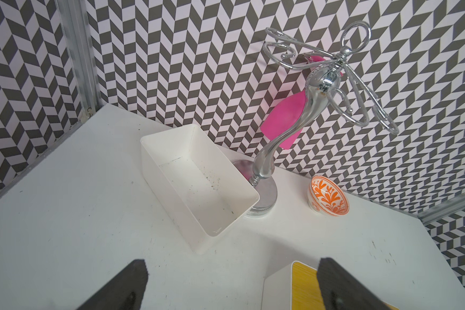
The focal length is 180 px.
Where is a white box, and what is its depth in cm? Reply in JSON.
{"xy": [204, 192], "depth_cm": 42.1}
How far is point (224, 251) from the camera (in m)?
0.356
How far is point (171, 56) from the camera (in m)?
0.407
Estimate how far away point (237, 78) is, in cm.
42.6
